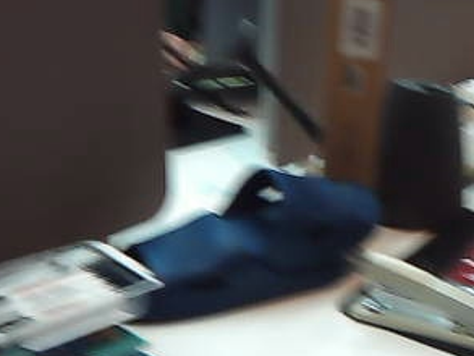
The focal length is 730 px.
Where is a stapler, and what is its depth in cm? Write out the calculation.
Position in the image: (408, 300)
Opposite edges: (422, 335), (440, 278)
Apparent span = sqrt((440 - 422)^2 + (335 - 278)^2) = 60 px
Real span ≈ 5.8 cm
Depth = focal length * real span / apparent span = 730 * 5.8 / 60 = 70.6 cm
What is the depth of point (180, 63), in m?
1.496
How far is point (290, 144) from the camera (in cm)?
102.1
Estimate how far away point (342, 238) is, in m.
0.776
